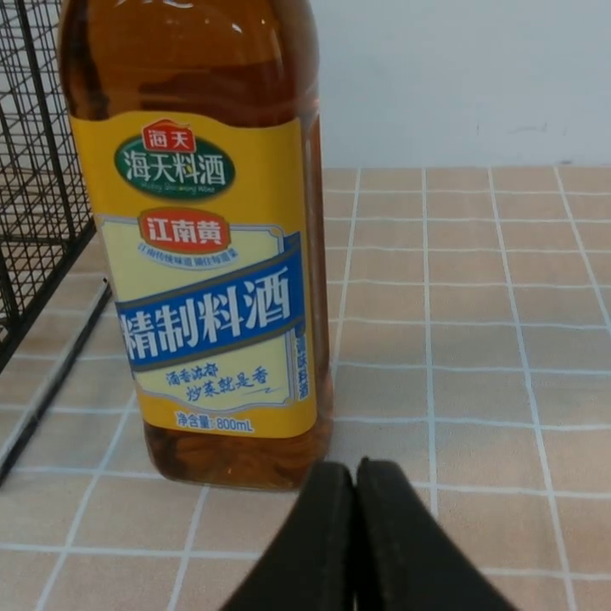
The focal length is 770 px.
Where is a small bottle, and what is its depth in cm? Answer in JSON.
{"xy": [187, 70], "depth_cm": 22.6}
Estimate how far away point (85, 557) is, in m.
0.30
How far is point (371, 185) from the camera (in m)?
0.57
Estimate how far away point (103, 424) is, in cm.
36.5
